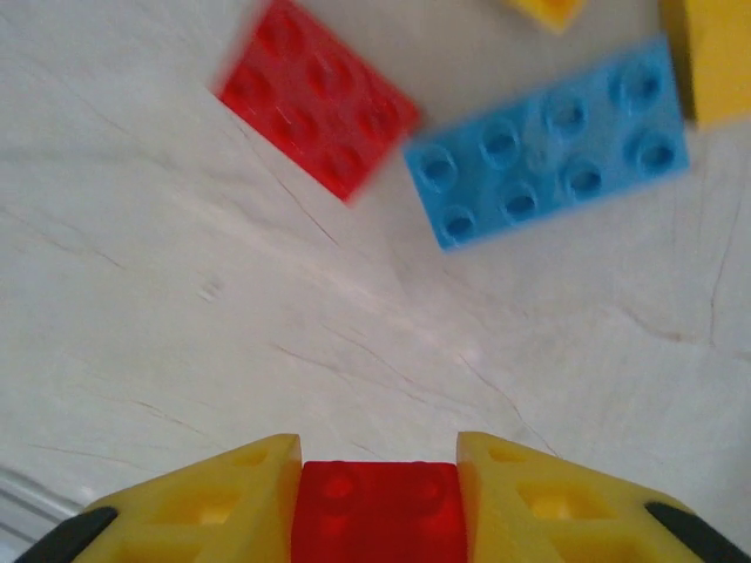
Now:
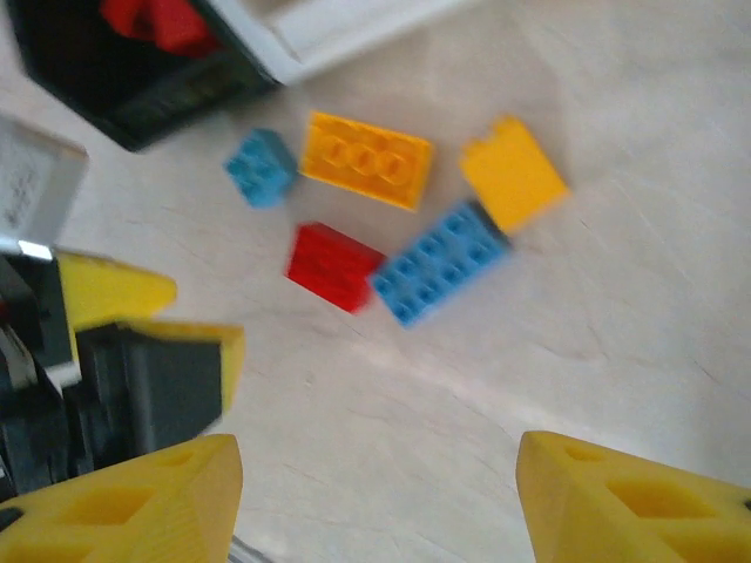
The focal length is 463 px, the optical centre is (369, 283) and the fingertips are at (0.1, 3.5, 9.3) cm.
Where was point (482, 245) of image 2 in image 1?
[677, 142]
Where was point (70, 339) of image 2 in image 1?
out of view
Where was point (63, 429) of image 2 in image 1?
out of view
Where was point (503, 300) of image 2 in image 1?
[601, 236]
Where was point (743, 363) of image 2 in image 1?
out of view
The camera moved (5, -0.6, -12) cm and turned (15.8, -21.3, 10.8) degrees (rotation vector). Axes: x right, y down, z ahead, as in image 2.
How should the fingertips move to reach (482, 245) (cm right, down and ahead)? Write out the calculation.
In image 1: (677, 142)
Lens distortion: small
With the camera's turn undone = (677, 142) rotated by (-15.8, 21.3, -10.8) degrees = (944, 155)
Parallax in x = 944 - 482 = 462 px
Pixels from centre = 944 - 369 = 575 px
Depth = (focal length × move right - pixels from centre × move ahead) / parallax = (463 × 5 - 575 × (-12)) / 462 = (2315 - (-6900)) / 462 = 9215 / 462 = 19.9 cm
Right of the camera = (x - centre x) × depth / focal length = (482 - 369) × 19.9 / 463 = 4.9 cm
Down from the camera = (y - centre y) × depth / focal length = (245 - 283) × 19.9 / 463 = -1.6 cm
From the fingertips = (right, down, depth) - fingertips = (4.9, -1.6, 19.9) - (0.1, 3.5, 9.3) = (4.8, -5.1, 10.6) cm
Between the fingers? no
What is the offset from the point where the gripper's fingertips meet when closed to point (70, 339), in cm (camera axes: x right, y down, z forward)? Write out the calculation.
In image 1: out of view, so can't triangulate
Depth by eye ≈ 23.4 cm
Right of the camera ≈ -15.3 cm
Down from the camera ≈ 2.9 cm
From the fingertips = (right, down, depth) - fingertips = (-15.3, 2.9, 23.4) - (0.1, 3.5, 9.3) = (-15.4, -0.6, 14.1) cm
Between the fingers? no
